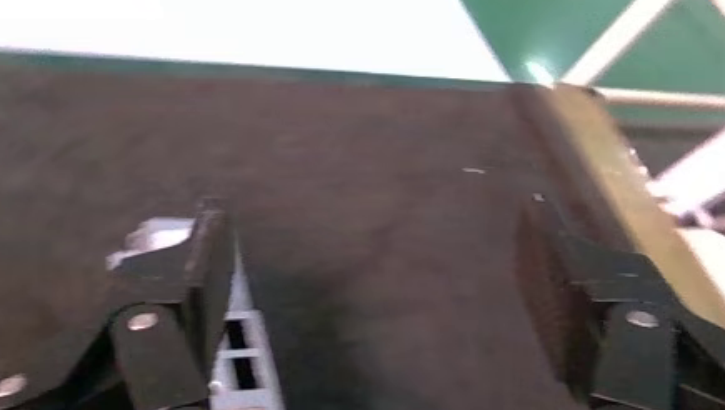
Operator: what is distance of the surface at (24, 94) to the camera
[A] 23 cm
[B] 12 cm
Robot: [A]
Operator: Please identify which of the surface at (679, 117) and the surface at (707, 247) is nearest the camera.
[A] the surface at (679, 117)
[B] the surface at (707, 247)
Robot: [B]
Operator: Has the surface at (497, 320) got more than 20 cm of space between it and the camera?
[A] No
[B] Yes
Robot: [B]
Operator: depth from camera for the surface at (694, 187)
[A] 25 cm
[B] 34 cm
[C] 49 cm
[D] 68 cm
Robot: [C]
